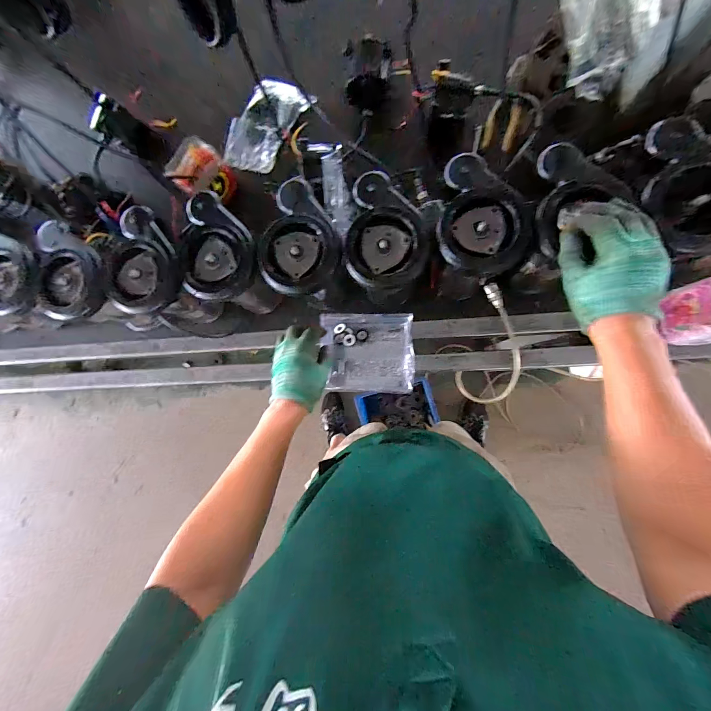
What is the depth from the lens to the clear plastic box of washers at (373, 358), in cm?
59.0
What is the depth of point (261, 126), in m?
0.634
